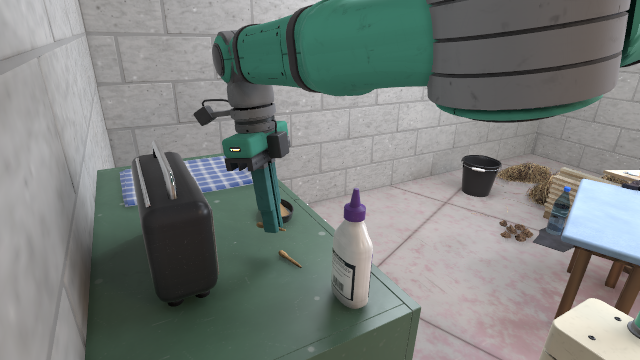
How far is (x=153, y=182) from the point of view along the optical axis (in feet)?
1.67

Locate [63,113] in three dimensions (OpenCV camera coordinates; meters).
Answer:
(-0.443, -0.115, 0.607)

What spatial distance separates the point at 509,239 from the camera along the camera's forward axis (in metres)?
2.17

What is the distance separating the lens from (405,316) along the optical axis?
0.49 m

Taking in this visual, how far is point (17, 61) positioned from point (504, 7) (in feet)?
1.57

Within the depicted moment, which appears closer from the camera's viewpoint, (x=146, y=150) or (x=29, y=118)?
(x=29, y=118)

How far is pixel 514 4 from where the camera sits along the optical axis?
16.9cm

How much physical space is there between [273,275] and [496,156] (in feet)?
11.39

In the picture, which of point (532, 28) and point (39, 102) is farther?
point (39, 102)

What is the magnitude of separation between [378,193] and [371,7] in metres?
2.56

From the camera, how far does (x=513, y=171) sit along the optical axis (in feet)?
10.03

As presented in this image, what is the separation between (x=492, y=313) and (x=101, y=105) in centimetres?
209.4

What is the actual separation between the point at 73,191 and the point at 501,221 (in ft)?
7.91

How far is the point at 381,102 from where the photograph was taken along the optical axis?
8.359 feet

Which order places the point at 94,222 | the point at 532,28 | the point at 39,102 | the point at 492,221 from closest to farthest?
1. the point at 532,28
2. the point at 39,102
3. the point at 94,222
4. the point at 492,221

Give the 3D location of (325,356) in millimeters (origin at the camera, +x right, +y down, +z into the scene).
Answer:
(7, 220, 437)

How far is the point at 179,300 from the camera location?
49.8 cm

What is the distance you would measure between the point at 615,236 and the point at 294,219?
128.3 centimetres

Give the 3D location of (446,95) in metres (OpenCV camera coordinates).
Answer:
(0.077, -0.051, 0.213)

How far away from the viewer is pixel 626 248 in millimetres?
1224

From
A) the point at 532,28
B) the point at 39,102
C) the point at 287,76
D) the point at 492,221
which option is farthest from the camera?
the point at 492,221

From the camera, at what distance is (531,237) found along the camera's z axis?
2.20 meters
